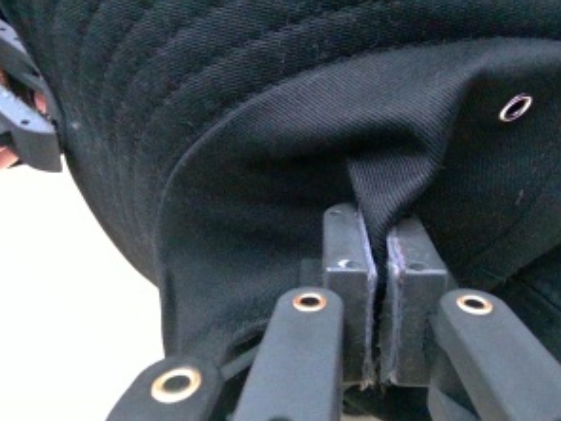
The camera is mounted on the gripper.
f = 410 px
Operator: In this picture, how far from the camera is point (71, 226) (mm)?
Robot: 438
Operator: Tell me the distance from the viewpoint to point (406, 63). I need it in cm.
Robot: 8.3
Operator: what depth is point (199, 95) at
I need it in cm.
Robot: 9.2
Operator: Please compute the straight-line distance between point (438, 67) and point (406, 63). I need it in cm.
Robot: 0.7
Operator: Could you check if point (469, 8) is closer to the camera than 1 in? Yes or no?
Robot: no
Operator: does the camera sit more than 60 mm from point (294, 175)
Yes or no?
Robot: yes
